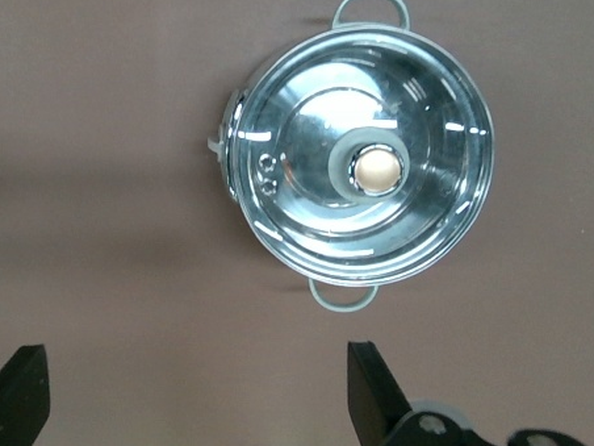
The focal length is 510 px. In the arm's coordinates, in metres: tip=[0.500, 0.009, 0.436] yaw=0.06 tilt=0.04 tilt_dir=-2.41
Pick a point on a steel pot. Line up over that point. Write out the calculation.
Steel pot: at (352, 145)
Spot straight below the gripper: (227, 180)
Error right in the image ≈ 0.109 m
Error up in the image ≈ 0.039 m
Image right, in the arm's axes = (cos(yaw), sin(yaw)) = (cos(0.06), sin(0.06)) = (0.998, 0.060)
Image up, in the arm's axes = (-sin(yaw), cos(yaw)) = (-0.060, 0.998)
Move = error right × image right + error up × image up = 0.109 × (0.998, 0.060) + 0.039 × (-0.060, 0.998) = (0.106, 0.045) m
Target = tip + move = (0.500, 0.009) + (0.106, 0.045) = (0.606, 0.054) m
Length of the move = √(0.106² + 0.045²) = 0.115 m
Lined up before moving (within 0.02 m)? 0.115 ≥ 0.02, so no
